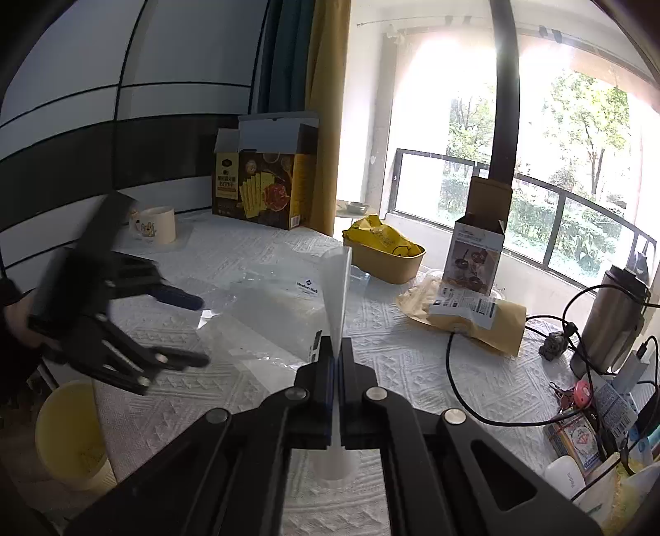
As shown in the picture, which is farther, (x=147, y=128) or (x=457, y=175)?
(x=457, y=175)

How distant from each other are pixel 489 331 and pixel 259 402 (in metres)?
0.29

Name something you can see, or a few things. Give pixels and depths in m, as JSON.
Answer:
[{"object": "white tablecloth", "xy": [413, 361], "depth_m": 0.274}, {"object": "thin white card", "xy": [338, 285], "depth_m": 0.125}, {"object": "brown bowl", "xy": [385, 266], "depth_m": 0.460}]

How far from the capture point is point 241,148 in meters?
0.77

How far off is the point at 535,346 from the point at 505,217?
24.4cm

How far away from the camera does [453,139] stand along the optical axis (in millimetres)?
1799

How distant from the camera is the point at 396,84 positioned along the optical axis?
1.86 m

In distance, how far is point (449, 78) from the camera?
1.53m

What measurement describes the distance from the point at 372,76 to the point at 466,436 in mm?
2597

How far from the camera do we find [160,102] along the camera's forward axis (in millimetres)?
554

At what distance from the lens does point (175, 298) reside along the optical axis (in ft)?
0.71

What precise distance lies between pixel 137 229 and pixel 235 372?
1.744 feet

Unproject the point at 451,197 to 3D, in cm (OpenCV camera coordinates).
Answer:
(103.6, -69.1, 197.7)

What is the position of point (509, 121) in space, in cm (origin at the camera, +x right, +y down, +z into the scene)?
(42.4, -37.2, 40.8)

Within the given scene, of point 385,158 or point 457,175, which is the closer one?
point 457,175

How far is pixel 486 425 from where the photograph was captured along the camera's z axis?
0.18 metres

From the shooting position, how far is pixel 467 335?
0.30 meters

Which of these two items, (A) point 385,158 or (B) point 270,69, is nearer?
(B) point 270,69
